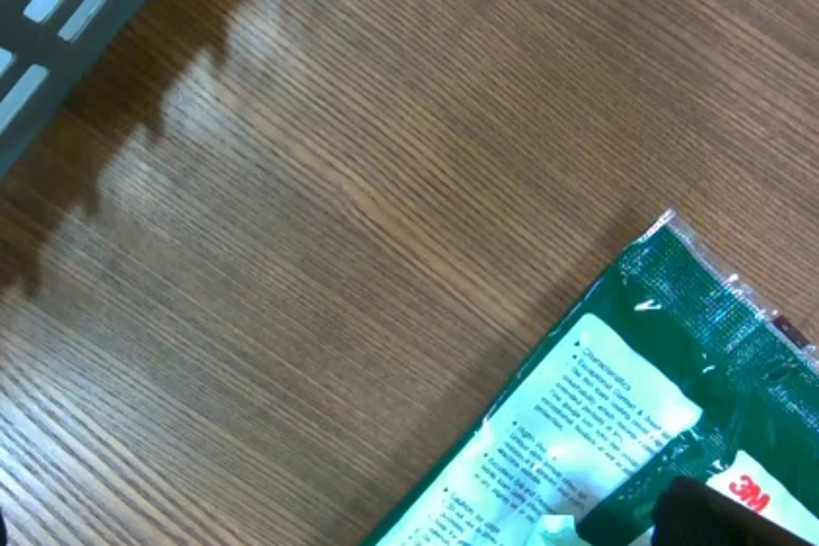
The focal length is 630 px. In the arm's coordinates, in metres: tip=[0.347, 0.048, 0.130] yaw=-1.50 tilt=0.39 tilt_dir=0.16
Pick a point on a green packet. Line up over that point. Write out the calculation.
Green packet: at (670, 387)
Where the gripper would land: (346, 358)
Offset right in the image ≈ 0.114 m
Offset up in the image ≈ -0.007 m
Image right, in the arm's axes = (cos(yaw), sin(yaw)) = (cos(-1.50), sin(-1.50)) = (0.071, -0.997)
Image up, in the arm's axes = (-sin(yaw), cos(yaw)) = (0.997, 0.071)
Move = offset right × image right + offset up × image up = 0.114 × (0.071, -0.997) + (-0.007) × (0.997, 0.071) = (0.001, -0.114) m
Goal = tip + move = (0.347, 0.048) + (0.001, -0.114) = (0.348, -0.066) m
Length of the move = √(0.001² + (-0.114)²) = 0.114 m
Lined up before the move (within 0.02 m)? 0.114 ≥ 0.02, so no
